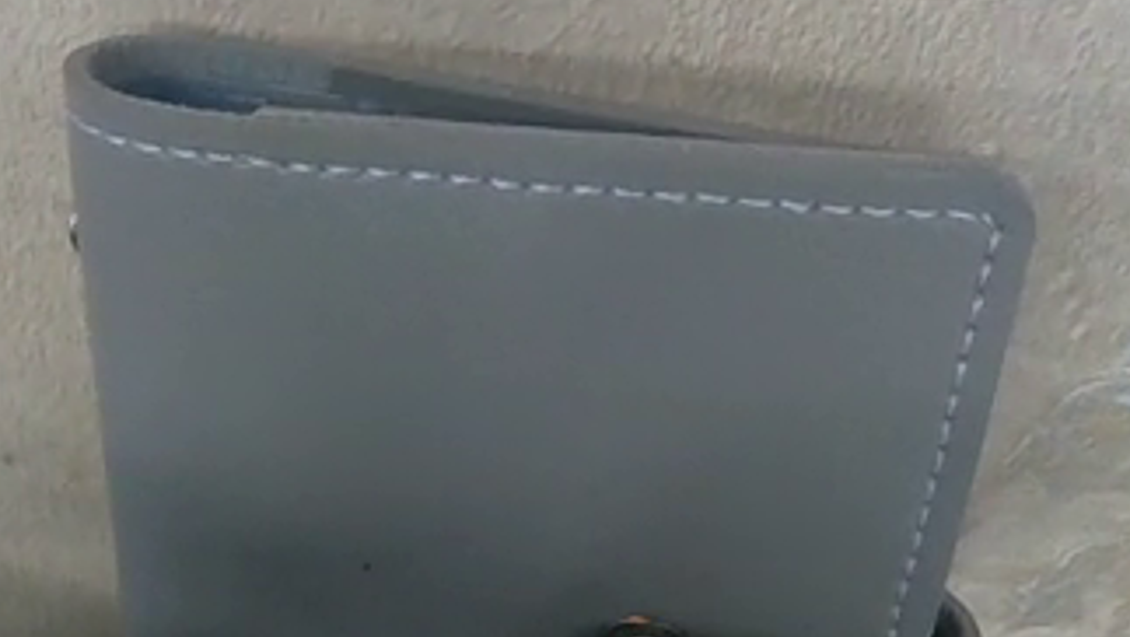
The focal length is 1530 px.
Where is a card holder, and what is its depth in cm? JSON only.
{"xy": [551, 358], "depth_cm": 12.4}
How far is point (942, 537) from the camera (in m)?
0.13
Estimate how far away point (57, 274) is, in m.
0.14
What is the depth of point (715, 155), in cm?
11.3
